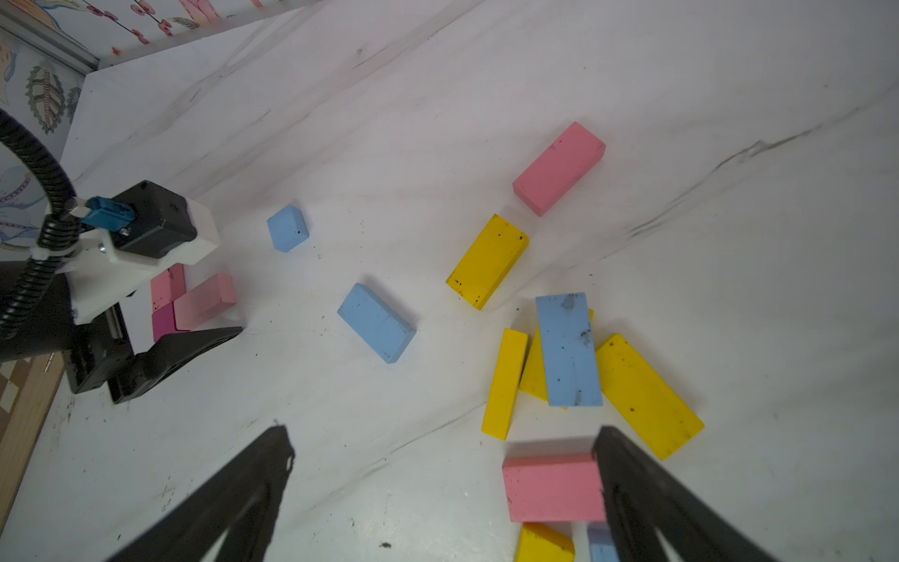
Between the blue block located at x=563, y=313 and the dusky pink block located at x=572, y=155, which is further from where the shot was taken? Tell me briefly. The dusky pink block, by depth.
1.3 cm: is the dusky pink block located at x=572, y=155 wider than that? yes
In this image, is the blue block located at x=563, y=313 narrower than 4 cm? yes
